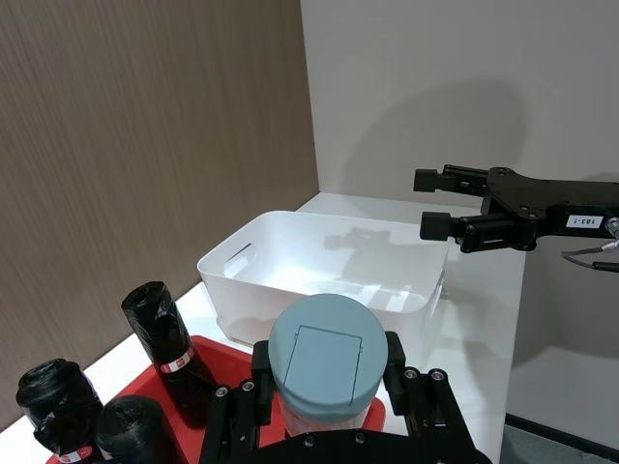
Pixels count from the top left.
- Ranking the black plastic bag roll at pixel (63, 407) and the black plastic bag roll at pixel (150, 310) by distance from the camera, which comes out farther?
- The black plastic bag roll at pixel (150, 310).
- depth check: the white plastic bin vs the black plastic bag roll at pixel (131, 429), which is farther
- The white plastic bin.
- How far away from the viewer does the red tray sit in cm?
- 41.6 centimetres.
